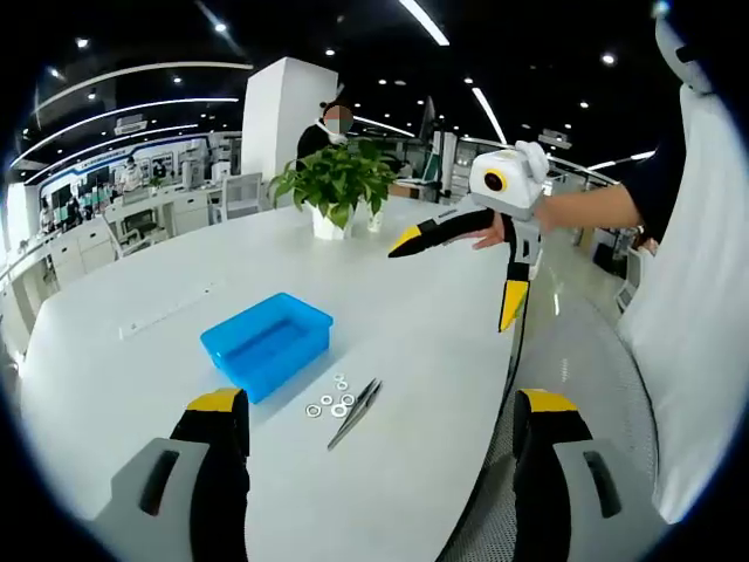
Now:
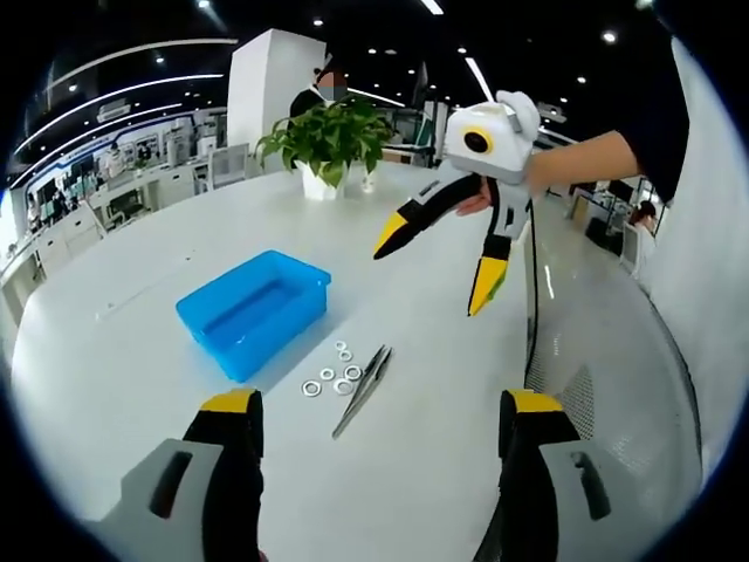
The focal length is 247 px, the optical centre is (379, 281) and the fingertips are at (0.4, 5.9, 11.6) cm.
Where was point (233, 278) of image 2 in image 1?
[249, 315]
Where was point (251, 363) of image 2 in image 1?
[263, 388]
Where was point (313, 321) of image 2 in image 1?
[317, 356]
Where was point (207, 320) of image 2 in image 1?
[227, 350]
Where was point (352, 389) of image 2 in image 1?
[346, 413]
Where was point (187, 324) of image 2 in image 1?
[210, 352]
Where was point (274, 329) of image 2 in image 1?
[284, 362]
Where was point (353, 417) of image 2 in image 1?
[346, 434]
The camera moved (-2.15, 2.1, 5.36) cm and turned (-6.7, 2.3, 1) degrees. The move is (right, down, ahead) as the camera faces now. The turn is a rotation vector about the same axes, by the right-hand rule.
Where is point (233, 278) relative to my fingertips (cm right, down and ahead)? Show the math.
In image 1: (249, 315)
Lens distortion: too large to triangulate
Depth by eye ≈ 28.6 cm
Right of the camera ≈ -19.3 cm
Down from the camera ≈ -0.5 cm
From the fingertips = (right, down, depth) − fingertips = (-19.3, -0.5, 28.6) − (0.4, 5.9, 11.6) = (-19.7, -6.4, 17.0) cm
If I closed now, would that point be between the fingertips? no
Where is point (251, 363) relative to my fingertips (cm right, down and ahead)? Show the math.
In image 1: (263, 388)
Lens distortion: too large to triangulate
Depth by eye ≈ 21.2 cm
Right of the camera ≈ -12.7 cm
Down from the camera ≈ 8.1 cm
From the fingertips = (right, down, depth) − fingertips = (-12.7, 8.1, 21.2) − (0.4, 5.9, 11.6) = (-13.1, 2.2, 9.6) cm
If I closed now, would that point be between the fingertips? no
